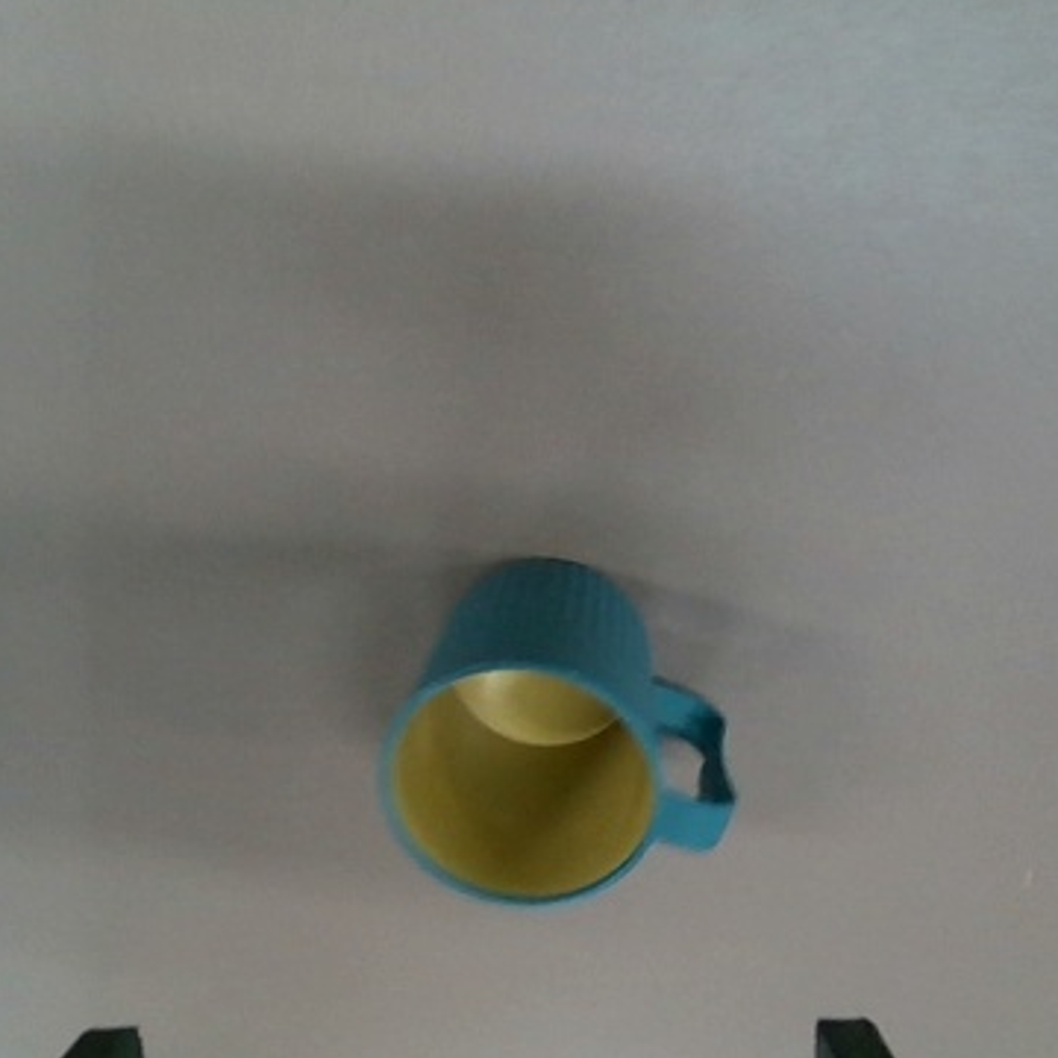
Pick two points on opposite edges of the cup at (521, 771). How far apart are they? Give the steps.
Real size ≈ 9.1 cm
Endpoints: (414, 857), (651, 669)
Size in the image = √((651 - 414)² + (857 - 669)²) = 303 px
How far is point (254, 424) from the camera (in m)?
0.39
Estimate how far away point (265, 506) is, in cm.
39.8
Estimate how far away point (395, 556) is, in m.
0.40
